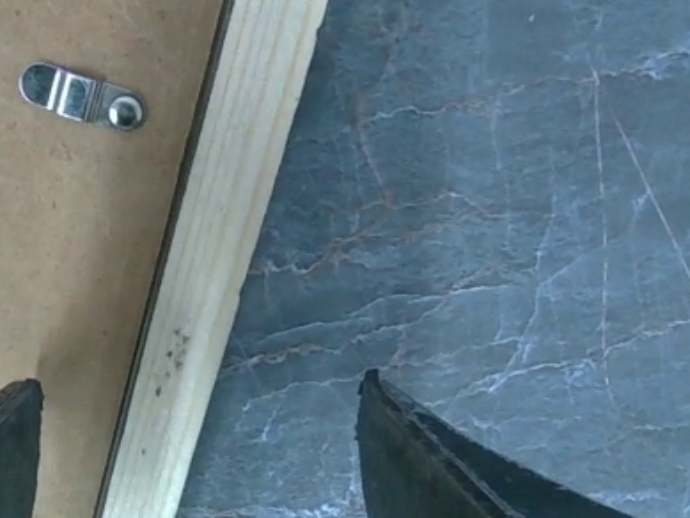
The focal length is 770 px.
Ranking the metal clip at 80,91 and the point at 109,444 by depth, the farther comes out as the point at 109,444.
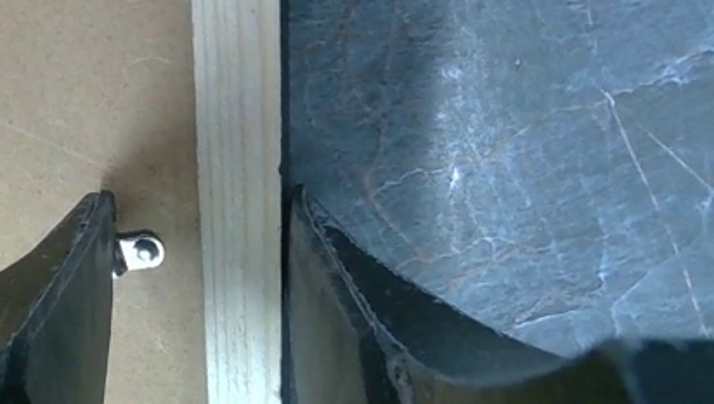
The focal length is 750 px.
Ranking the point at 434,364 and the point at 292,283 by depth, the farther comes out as the point at 292,283.
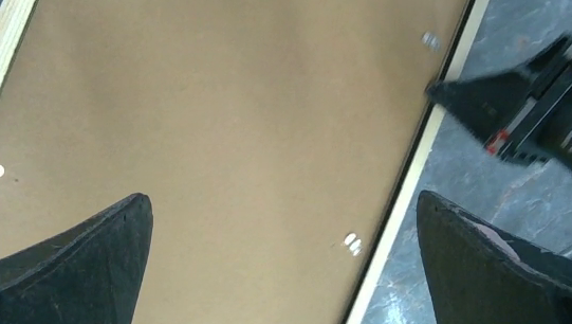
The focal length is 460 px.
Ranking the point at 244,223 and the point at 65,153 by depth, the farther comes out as the point at 244,223.
